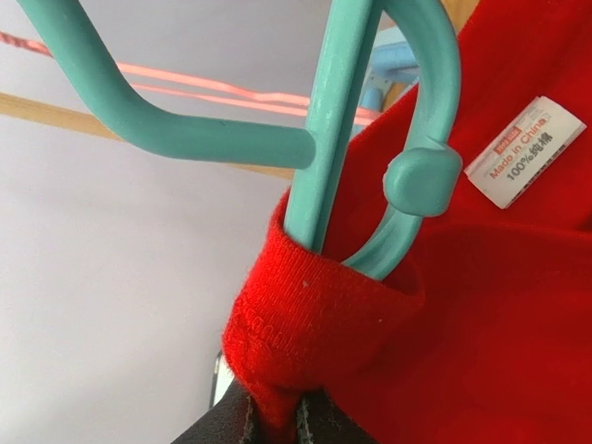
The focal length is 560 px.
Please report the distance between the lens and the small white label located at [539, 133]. 14.6 centimeters.
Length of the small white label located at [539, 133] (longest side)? 3.0 centimeters.
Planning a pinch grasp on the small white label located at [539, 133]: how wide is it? 1.5 centimeters.
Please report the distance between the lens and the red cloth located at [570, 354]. 15.5 centimeters.
